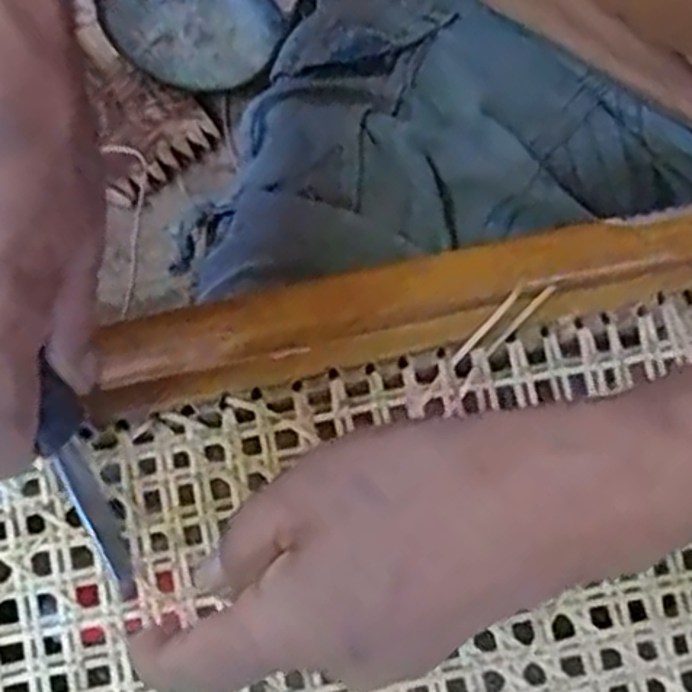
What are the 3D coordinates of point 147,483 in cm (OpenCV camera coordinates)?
(-6.9, 4.7, 32.3)

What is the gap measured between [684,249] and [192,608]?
0.730ft

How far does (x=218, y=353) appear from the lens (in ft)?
1.099

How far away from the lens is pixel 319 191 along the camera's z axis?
1.242ft

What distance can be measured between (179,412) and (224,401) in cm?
1.6

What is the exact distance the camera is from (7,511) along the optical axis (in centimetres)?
31.3

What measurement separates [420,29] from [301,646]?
25.1cm

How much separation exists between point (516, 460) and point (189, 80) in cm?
32.9

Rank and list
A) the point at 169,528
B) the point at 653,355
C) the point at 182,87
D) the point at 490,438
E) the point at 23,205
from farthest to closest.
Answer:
1. the point at 182,87
2. the point at 653,355
3. the point at 169,528
4. the point at 490,438
5. the point at 23,205

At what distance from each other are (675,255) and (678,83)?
73 millimetres

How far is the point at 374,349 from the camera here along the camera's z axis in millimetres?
344

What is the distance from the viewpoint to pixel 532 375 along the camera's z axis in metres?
0.351

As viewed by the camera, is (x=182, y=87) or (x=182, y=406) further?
(x=182, y=87)

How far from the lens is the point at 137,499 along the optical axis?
0.321m

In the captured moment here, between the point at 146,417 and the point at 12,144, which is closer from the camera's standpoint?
the point at 12,144

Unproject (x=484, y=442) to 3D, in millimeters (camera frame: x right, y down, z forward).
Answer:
(36, 25, 254)

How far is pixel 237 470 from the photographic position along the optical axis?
329 millimetres

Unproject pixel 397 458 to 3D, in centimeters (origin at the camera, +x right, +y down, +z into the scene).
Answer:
(1.3, 3.0, 25.8)

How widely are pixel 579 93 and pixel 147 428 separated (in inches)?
8.72

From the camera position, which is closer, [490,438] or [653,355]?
[490,438]

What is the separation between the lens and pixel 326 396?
33.8 centimetres

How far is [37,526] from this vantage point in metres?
0.314

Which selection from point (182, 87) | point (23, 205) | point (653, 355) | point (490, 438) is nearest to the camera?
point (23, 205)
